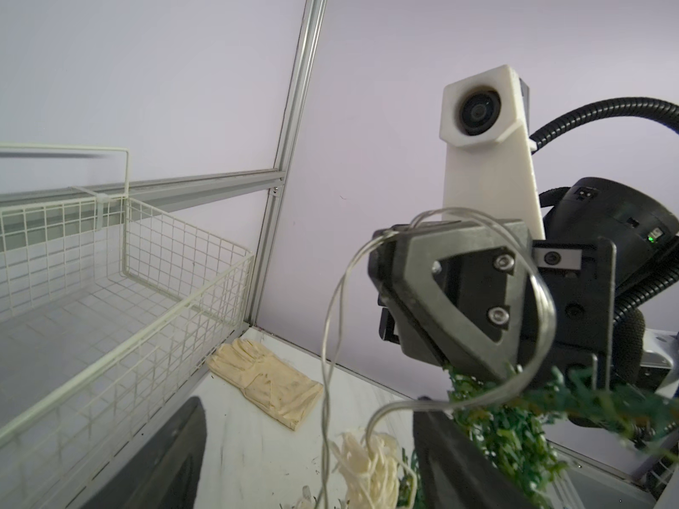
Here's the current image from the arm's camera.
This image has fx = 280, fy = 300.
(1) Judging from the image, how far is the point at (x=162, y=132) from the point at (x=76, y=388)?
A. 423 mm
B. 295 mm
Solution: B
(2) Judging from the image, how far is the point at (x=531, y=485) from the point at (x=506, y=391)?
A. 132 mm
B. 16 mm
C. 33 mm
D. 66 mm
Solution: C
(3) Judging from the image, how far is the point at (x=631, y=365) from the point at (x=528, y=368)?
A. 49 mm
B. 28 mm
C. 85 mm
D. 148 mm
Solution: D
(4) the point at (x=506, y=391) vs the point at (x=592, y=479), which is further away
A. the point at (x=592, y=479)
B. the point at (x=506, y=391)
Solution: A
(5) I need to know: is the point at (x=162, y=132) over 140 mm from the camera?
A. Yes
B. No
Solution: A
